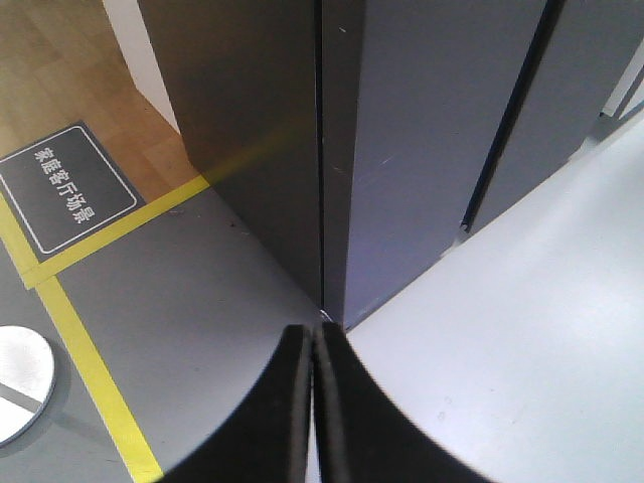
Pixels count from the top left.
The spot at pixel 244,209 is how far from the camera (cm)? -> From the viewpoint of this photo, the spot at pixel 244,209 is 126.9 centimetres away.
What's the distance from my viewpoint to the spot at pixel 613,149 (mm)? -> From the viewpoint of this photo, the spot at pixel 613,149 is 1450 millimetres away.
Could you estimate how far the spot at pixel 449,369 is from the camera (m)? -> The spot at pixel 449,369 sits 1.147 metres from the camera.
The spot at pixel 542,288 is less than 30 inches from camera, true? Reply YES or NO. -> NO
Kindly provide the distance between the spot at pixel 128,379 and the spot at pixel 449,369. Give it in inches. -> Taking depth into account, the spot at pixel 128,379 and the spot at pixel 449,369 are 28.8 inches apart.
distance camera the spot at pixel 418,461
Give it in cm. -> The estimated depth of the spot at pixel 418,461 from the camera is 6.1 centimetres.
